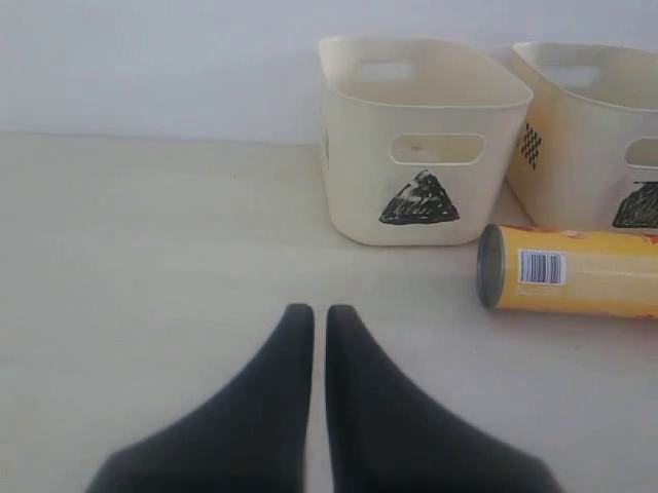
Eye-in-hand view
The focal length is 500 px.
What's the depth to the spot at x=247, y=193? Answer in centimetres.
Approximately 57.2 cm.
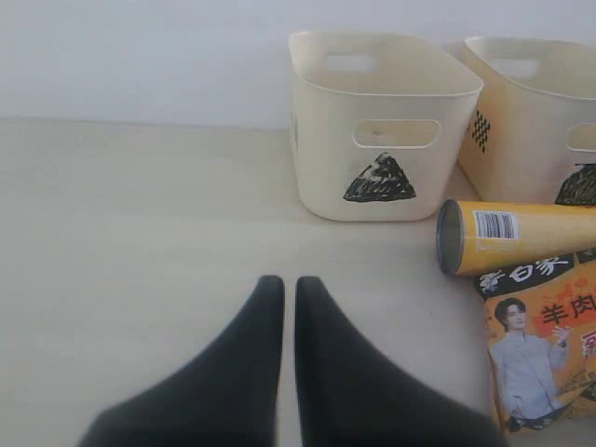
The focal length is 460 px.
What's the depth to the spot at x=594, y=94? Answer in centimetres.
Approximately 60.9 cm.
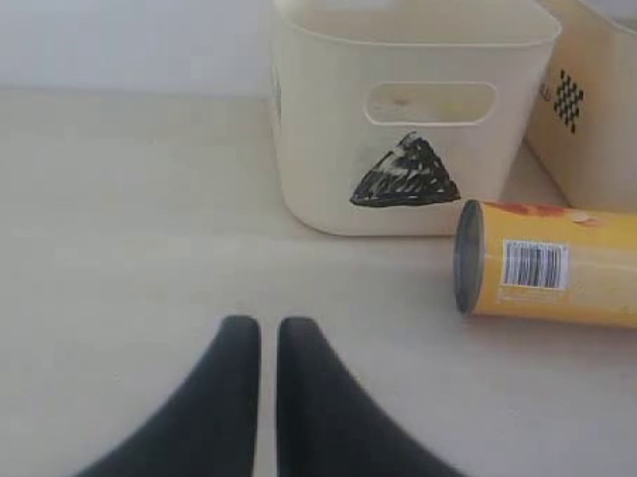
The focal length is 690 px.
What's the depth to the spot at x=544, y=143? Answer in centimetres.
Approximately 60.1 cm.
